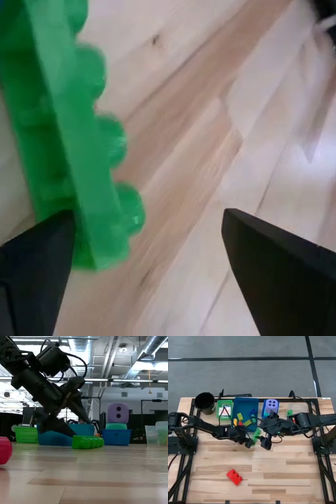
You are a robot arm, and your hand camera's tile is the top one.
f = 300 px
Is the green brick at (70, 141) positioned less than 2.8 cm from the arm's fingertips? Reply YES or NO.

NO

